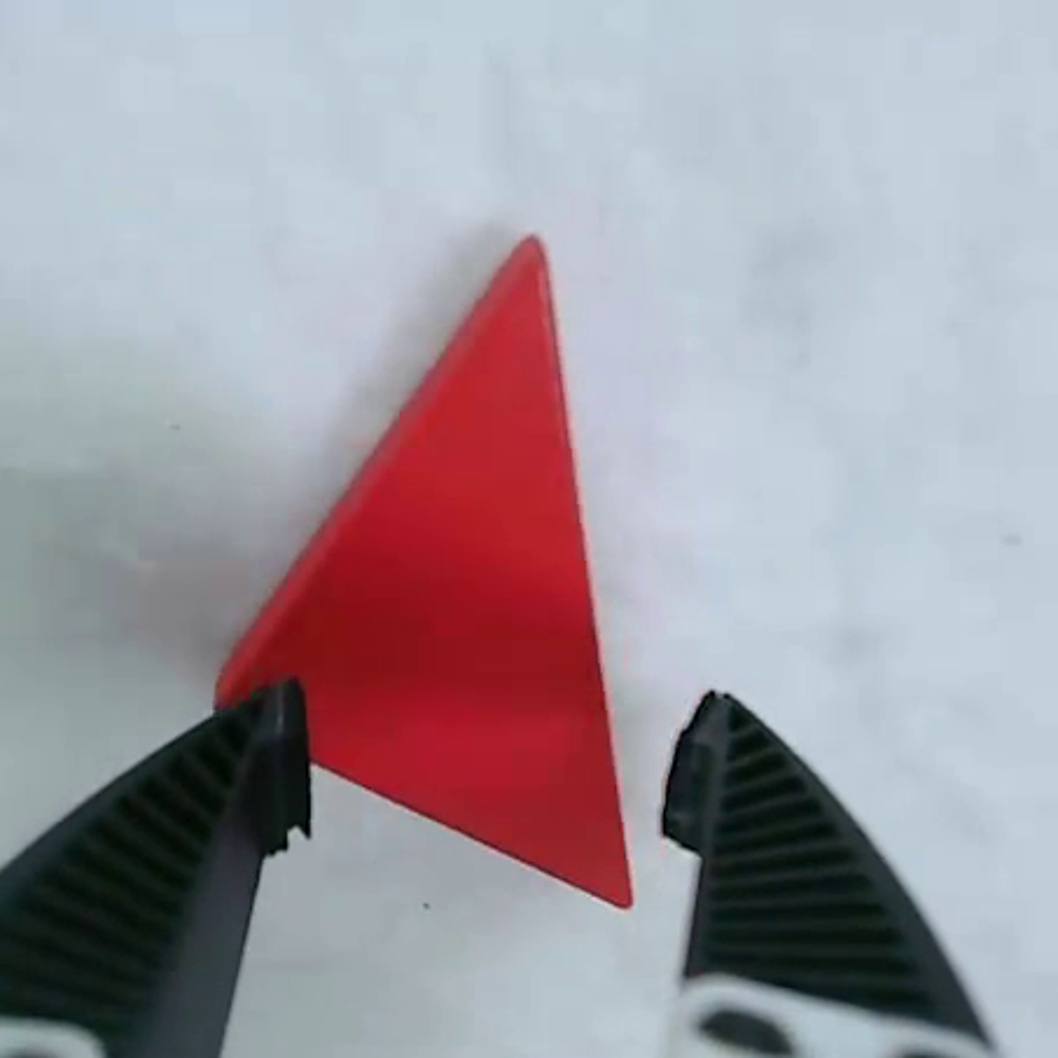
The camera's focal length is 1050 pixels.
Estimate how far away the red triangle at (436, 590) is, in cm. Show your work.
Real span ≈ 4.0 cm
Endpoints: (257, 615), (586, 571)
Apparent span = √((586 - 257)² + (615 - 571)²) = 332 px
Depth = focal length × real span / apparent span = 1050 × 4.0 / 332 = 12.7 cm
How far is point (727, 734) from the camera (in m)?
0.113
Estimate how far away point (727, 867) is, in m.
0.095
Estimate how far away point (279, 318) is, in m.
0.115
